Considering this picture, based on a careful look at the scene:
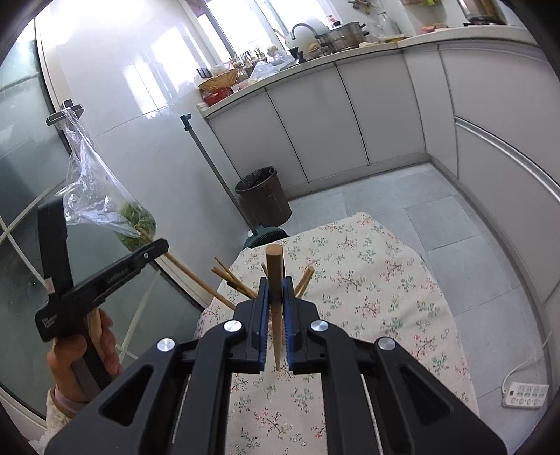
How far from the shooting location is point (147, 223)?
15.40 inches

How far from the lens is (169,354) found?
0.061 metres

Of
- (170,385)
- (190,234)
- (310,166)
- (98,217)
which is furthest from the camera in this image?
(310,166)

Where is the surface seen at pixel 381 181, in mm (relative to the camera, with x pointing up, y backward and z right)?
(299, -1158, 631)

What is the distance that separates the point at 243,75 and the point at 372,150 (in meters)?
1.158

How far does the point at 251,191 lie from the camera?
1114 mm

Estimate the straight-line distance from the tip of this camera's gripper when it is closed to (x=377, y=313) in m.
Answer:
0.352

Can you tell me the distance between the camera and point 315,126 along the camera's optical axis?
108.9 centimetres

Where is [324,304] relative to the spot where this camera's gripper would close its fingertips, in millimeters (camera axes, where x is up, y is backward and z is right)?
(-129, -333, 110)

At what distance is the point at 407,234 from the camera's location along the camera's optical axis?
0.806 metres

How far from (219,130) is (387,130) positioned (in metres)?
0.995

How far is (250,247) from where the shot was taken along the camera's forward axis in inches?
42.35

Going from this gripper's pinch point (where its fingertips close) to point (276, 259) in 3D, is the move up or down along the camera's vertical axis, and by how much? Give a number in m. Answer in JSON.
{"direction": "up", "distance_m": 0.023}

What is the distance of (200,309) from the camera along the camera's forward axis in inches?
25.59

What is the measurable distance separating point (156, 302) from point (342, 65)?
1.294 metres

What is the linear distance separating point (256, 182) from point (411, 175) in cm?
96.6

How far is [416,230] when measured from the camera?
2.602 ft

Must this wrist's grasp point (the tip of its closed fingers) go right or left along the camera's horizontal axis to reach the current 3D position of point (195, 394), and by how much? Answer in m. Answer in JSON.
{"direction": "left", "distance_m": 0.024}

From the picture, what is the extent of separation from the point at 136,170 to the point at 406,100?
1.354 metres

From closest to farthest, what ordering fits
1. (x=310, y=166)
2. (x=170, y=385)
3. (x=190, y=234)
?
1. (x=170, y=385)
2. (x=190, y=234)
3. (x=310, y=166)

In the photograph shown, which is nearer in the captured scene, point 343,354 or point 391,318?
point 343,354

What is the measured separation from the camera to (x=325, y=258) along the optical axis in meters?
0.557

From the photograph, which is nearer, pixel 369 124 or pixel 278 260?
pixel 278 260

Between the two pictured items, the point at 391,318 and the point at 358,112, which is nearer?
the point at 391,318

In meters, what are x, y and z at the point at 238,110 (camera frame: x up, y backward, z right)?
(0.691, -1.077, -0.214)

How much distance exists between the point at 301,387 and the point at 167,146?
97.8cm

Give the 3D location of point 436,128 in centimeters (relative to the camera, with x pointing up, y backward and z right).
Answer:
(53.3, -78.4, 82.7)
